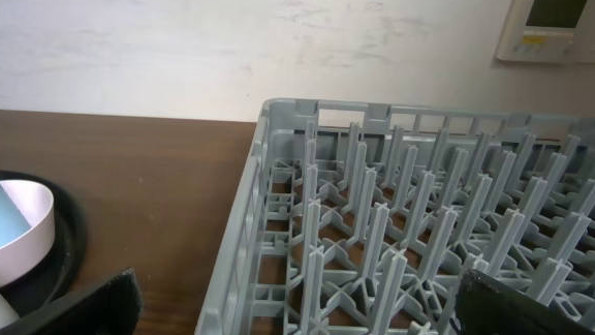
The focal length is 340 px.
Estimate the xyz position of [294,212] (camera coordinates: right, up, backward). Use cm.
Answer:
(-0.3, -5.0, -37.5)

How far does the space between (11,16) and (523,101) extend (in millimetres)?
871

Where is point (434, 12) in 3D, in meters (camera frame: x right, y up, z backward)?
(0.214, 0.241, -0.517)

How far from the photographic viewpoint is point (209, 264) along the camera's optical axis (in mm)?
320

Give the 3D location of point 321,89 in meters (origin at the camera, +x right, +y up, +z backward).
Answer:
(0.042, 0.136, -0.583)

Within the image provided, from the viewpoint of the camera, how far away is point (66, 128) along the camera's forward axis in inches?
21.90

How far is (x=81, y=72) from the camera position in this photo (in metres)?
0.58

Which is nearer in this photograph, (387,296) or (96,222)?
(387,296)

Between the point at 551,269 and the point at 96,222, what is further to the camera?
the point at 96,222

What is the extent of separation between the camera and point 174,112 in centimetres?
60.9

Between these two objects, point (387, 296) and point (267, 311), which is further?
point (267, 311)

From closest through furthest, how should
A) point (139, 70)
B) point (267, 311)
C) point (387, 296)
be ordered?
point (387, 296) → point (267, 311) → point (139, 70)

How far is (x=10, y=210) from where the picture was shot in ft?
0.93

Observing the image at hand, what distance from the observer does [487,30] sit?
0.53 meters

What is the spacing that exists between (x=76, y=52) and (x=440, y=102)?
632 millimetres

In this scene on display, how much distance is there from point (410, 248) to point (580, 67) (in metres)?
0.48

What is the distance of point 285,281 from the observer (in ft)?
0.99

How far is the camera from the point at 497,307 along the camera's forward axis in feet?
0.25

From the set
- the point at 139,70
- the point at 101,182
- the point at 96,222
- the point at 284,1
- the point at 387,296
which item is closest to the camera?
the point at 387,296

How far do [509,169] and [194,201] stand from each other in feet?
1.21

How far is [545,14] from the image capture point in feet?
1.66

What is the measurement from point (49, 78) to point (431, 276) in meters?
0.67

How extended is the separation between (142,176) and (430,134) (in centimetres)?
39.0
